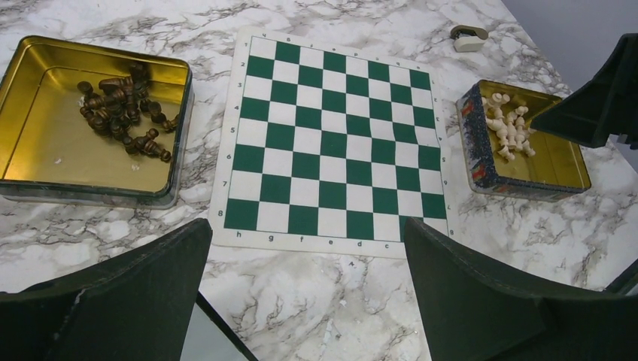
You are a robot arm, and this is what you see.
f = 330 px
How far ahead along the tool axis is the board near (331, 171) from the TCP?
21 cm.
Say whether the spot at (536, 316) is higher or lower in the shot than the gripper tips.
Lower.
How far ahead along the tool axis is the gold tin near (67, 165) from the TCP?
16 cm.
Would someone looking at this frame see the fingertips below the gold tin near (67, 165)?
Yes.
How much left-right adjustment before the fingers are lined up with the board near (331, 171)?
Right: 2 cm.
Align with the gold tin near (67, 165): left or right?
Left.
